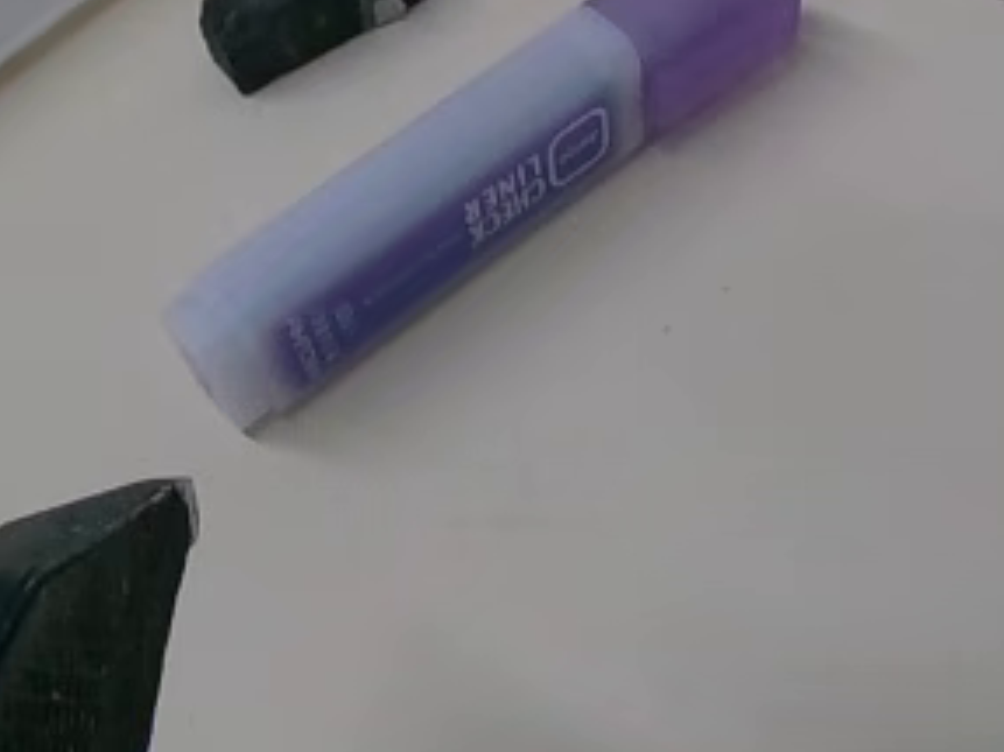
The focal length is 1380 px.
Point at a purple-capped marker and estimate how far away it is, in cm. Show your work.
Position in the image: (481, 166)
Opposite edges: (452, 96), (541, 222)
Size in the image = sqrt((541 - 452)^2 + (222 - 96)^2) = 154 px
Real size ≈ 2.3 cm
Depth = focal length * real size / size in the image = 1380 * 2.3 / 154 = 20.6 cm
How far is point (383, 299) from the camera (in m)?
0.20
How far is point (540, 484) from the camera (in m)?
0.19
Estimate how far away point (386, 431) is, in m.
0.20
